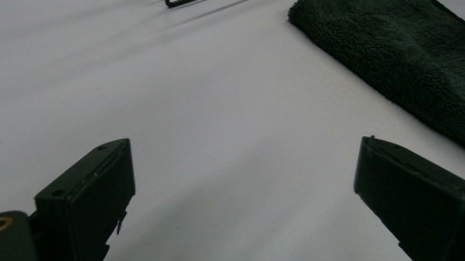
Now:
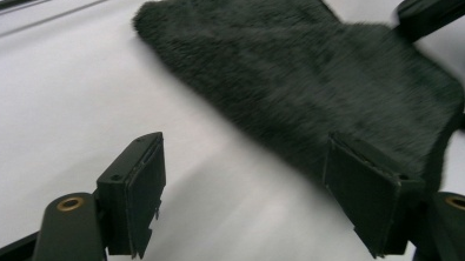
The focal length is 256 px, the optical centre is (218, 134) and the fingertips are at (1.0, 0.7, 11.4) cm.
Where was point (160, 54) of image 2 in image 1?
[316, 33]
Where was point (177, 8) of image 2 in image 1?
[322, 0]
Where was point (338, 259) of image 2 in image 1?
out of view
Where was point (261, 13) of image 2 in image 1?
[383, 6]
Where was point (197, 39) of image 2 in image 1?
[343, 22]
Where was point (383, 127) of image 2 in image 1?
out of view
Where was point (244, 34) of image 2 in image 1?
[374, 19]
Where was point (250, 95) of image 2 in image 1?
[386, 66]
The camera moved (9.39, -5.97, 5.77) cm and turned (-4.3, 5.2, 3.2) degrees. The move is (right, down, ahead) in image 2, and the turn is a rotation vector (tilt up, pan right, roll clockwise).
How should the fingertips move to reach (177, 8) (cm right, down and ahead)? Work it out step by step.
Same point in image 1: (322, 0)
Lens distortion: small
Corrected for the turn = (322, 0) rotated by (4.3, -5.2, -3.2) degrees = (292, -26)
Disparity in x = 292 - 177 = 115 px
Pixels from centre = 292 - 218 = 74 px
Depth = (focal length × move right - pixels from centre × move ahead) / disparity = (256 × 9.39 - 74 × 5.77) / 115 = (2403.84 - 426.98) / 115 = 1976.86 / 115 = 17.2 cm
Right of the camera = (x - centre x) × depth / focal length = (177 - 218) × 17.2 / 256 = -2.8 cm
Down from the camera = (y - centre y) × depth / focal length = (8 - 134) × 17.2 / 256 = -8.5 cm
Offset = (right, down, depth) - fingertips = (-2.8, -8.5, 17.2) - (1.0, 0.7, 11.4) = (-3.8, -9.2, 5.8) cm
Between the fingers? no
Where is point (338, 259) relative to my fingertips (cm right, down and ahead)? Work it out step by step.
Same point in image 1: out of view, so can't triangulate
Depth by eye ≈ 12.8 cm
Right of the camera = (x - centre x) × depth / focal length = (338 - 218) × 12.8 / 256 = 6.0 cm
Down from the camera = (y - centre y) × depth / focal length = (259 - 134) × 12.8 / 256 = 6.2 cm
Offset = (right, down, depth) - fingertips = (6.0, 6.2, 12.8) - (1.0, 0.7, 11.4) = (5.0, 5.5, 1.4) cm
Between the fingers? no
